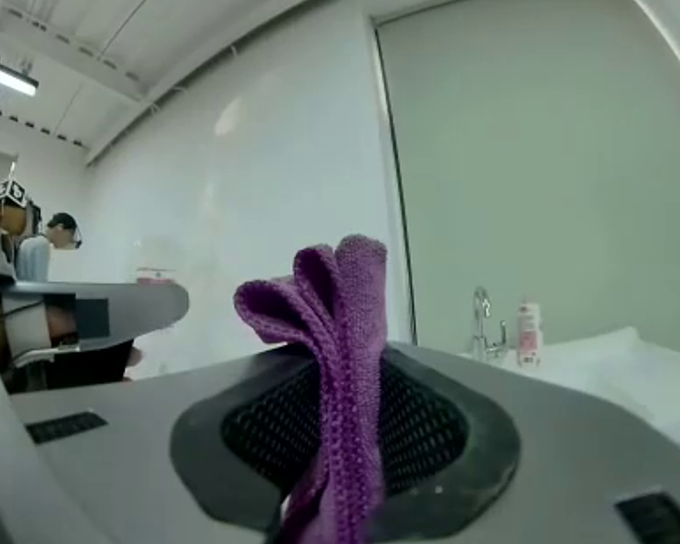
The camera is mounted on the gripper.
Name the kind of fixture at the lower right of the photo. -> A white sink
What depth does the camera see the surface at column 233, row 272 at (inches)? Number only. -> 50.0
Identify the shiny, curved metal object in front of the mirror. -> A faucet
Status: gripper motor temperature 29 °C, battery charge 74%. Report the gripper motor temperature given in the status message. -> 29 °C
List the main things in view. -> Gripper, purple cloth, faucet, sink, bottle, mirror, people
